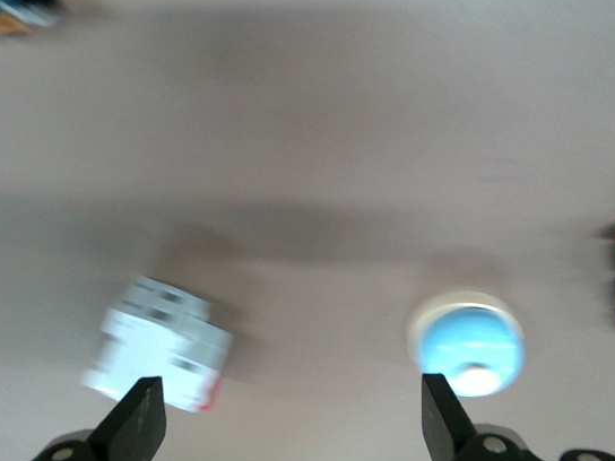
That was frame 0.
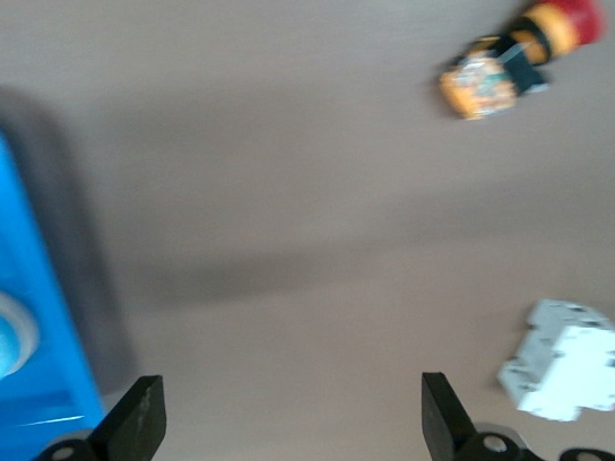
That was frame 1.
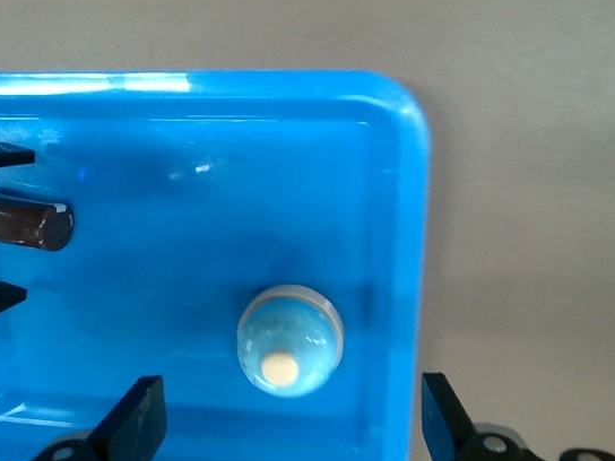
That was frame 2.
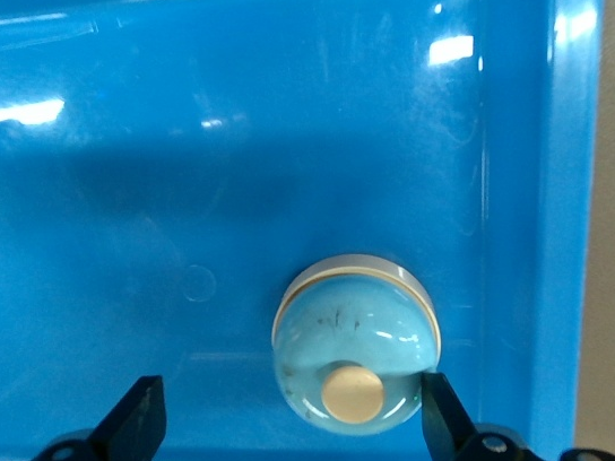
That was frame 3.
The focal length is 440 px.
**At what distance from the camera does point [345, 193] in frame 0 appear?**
Approximately 24 cm.

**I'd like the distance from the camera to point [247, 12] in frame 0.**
I'd say 20 cm.

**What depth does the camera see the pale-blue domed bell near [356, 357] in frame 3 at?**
That's 14 cm.

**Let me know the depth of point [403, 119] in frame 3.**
Depth: 15 cm.

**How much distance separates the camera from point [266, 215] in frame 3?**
Close to 17 cm.

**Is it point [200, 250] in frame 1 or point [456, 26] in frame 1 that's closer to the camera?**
Point [456, 26] in frame 1 sits closer.

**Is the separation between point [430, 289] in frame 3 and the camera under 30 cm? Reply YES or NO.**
YES

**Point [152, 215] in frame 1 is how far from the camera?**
Depth: 28 cm.

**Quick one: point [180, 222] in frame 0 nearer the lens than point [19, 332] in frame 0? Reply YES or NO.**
YES

